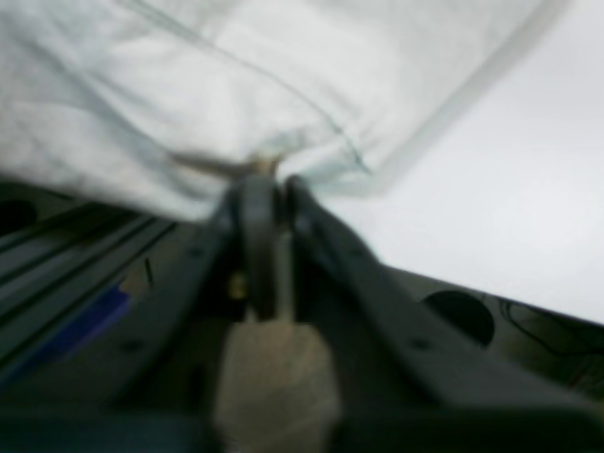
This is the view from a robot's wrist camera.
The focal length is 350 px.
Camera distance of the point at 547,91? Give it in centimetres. Approx. 10.2 cm
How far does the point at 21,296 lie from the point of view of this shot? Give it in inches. Approx. 7.9 in
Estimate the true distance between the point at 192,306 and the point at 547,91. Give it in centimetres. Approx. 11.1 cm
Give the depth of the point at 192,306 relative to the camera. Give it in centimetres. Approx. 6.7 cm
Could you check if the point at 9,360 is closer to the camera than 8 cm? Nope
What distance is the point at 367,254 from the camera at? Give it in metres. Approx. 0.084 m
